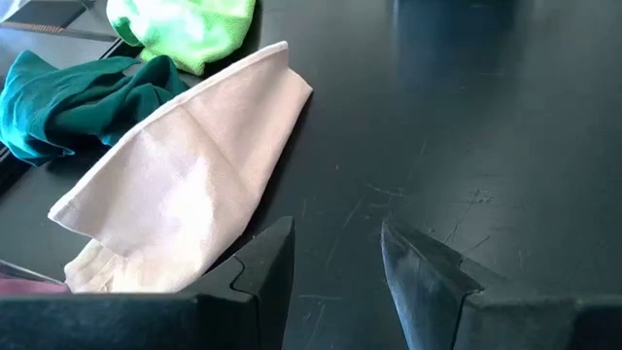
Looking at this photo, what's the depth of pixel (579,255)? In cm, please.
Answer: ~16.7 cm
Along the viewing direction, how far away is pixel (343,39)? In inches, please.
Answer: ~12.8 in
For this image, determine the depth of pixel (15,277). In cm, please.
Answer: ~22.9 cm
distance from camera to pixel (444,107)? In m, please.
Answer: ~0.243 m
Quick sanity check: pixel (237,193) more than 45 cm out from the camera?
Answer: No
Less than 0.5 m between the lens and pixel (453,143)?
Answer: Yes
